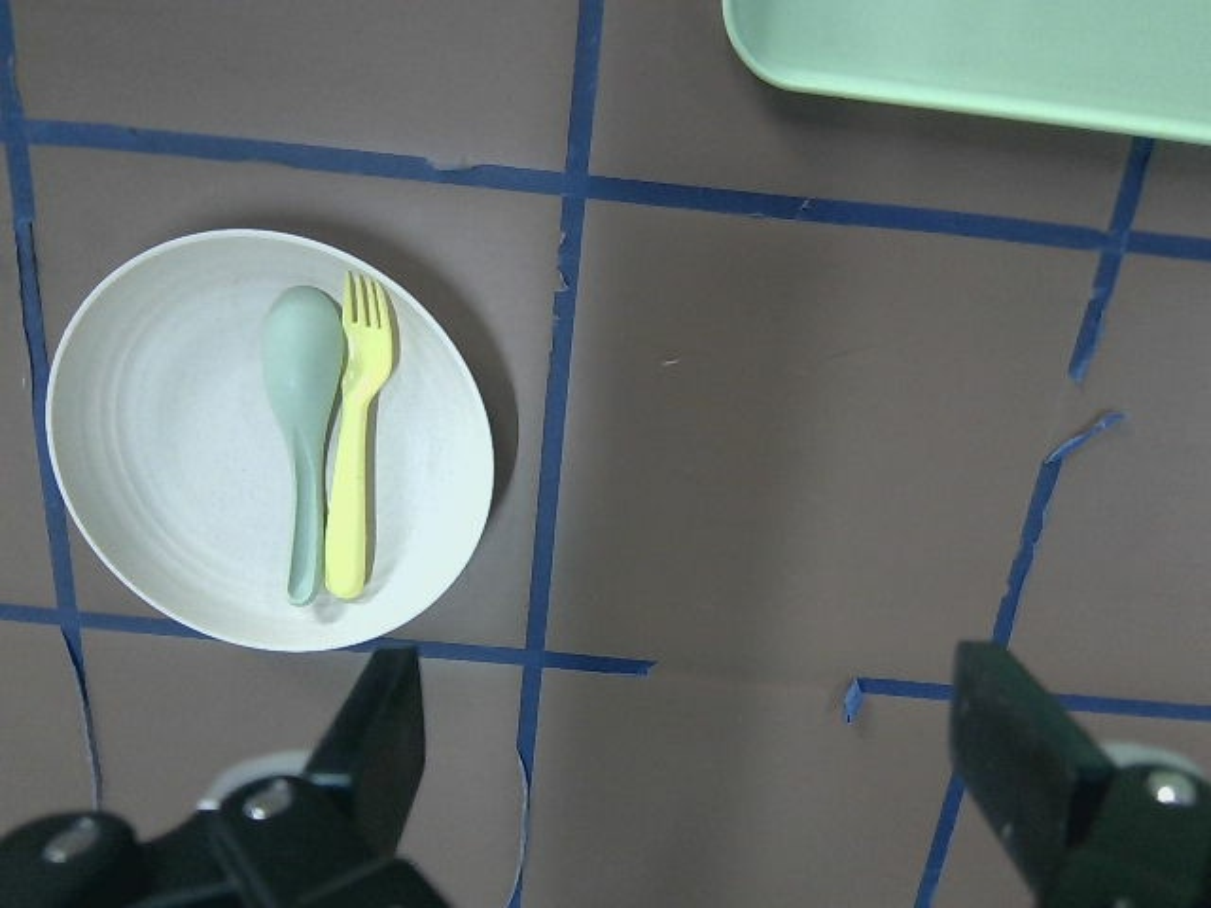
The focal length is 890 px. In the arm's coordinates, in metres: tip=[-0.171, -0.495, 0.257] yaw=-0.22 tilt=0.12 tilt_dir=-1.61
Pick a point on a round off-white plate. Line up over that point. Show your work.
Round off-white plate: pixel (171, 462)
Where the gripper would land: (645, 355)
Error right in the picture ≈ -0.226 m
Error up in the picture ≈ -0.047 m
Picture right, in the arm's axes = (cos(yaw), sin(yaw)) = (cos(-0.22), sin(-0.22)) = (0.976, -0.218)
Picture up, in the arm's axes = (-sin(yaw), cos(yaw)) = (0.218, 0.976)
Move = error right × picture right + error up × picture up = -0.226 × (0.976, -0.218) + (-0.047) × (0.218, 0.976) = (-0.231, 0.003) m
Target = tip + move = (-0.171, -0.495) + (-0.231, 0.003) = (-0.402, -0.492) m
Length of the move = √((-0.231)² + 0.003²) = 0.231 m
Lined up already (within 0.02 m)? 0.231 ≥ 0.02, so no
